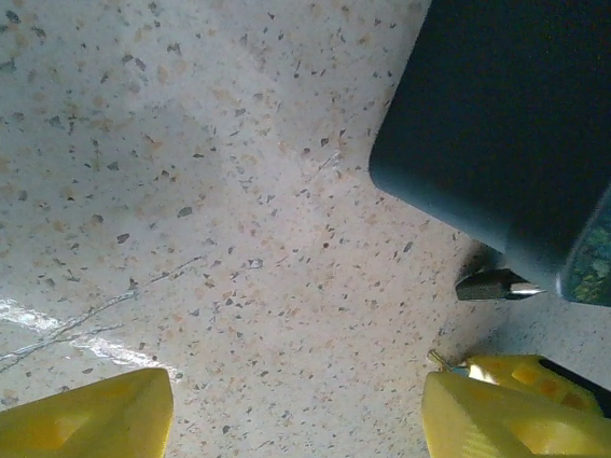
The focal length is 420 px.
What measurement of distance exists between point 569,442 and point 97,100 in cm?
11.9

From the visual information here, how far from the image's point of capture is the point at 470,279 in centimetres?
19.8

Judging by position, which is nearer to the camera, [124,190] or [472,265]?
[124,190]

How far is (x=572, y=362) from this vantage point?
1.035ft

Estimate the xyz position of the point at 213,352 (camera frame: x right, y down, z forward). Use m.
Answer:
(-0.033, 0.045, 0.148)

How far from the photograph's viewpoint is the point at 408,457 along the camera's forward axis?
25.3 centimetres

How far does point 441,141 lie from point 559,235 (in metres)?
0.04

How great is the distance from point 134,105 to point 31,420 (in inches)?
2.92

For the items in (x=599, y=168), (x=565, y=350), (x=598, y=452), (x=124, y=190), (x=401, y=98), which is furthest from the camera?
(x=565, y=350)

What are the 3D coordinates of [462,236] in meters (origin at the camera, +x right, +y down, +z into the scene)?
(0.071, 0.003, 0.191)

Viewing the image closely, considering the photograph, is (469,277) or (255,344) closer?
(255,344)

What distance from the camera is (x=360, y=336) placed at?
18.4cm

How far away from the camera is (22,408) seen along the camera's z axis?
0.07 metres

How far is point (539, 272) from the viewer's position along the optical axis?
0.315 ft

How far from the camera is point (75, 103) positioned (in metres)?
0.10

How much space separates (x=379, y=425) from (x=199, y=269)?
147 millimetres

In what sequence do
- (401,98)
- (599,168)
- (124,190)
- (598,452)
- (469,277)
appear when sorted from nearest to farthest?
(598,452) < (599,168) < (124,190) < (401,98) < (469,277)

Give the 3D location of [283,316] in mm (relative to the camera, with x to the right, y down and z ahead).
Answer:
(-8, 33, 158)

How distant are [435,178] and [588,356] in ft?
0.97

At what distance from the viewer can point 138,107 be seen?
106 mm

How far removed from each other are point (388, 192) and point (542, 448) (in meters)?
0.09

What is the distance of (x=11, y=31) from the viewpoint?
8.8cm
